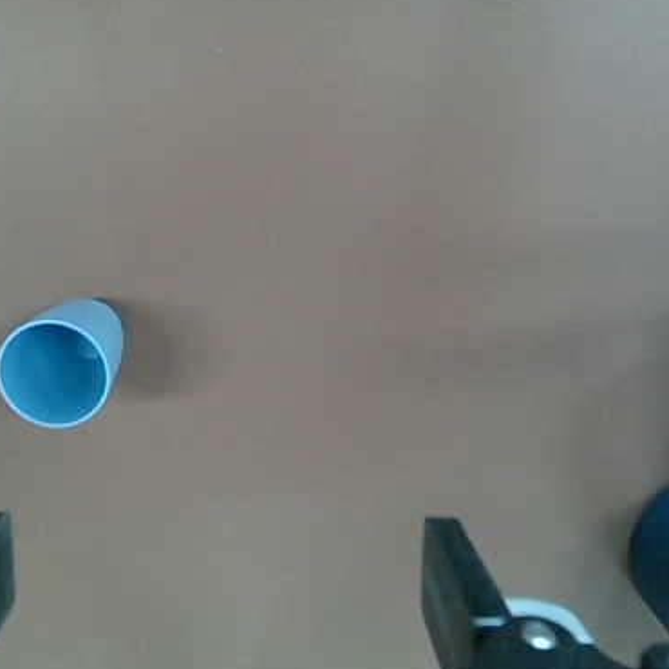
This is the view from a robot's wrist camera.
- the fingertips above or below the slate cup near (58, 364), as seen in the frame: Below.
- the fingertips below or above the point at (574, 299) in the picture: Below.
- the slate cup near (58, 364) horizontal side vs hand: Left.
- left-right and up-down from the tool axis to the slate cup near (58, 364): 151 millimetres left, 51 millimetres down.
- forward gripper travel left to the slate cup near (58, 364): 381 millimetres.
